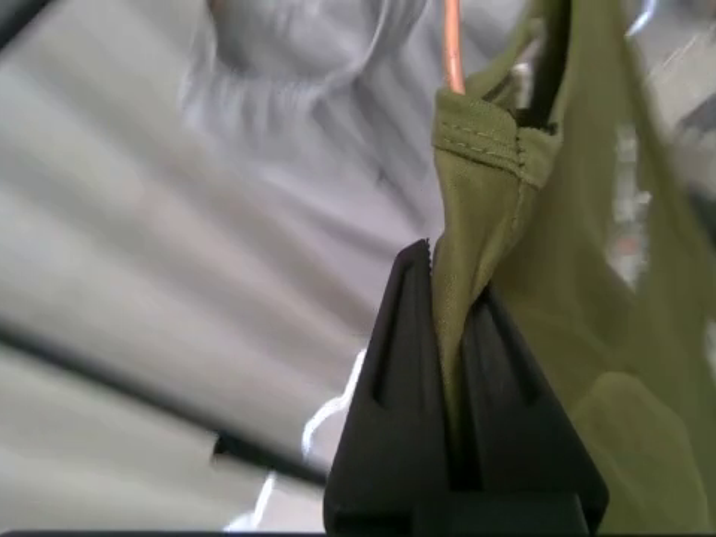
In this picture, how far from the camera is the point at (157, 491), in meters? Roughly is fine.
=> about 1.26 m
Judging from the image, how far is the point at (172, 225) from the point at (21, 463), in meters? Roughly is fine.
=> about 0.59 m
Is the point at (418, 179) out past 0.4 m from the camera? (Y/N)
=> Y
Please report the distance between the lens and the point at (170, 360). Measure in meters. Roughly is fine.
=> about 1.16 m
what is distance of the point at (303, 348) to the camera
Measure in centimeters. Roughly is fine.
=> about 135 cm
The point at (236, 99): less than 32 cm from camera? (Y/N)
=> N
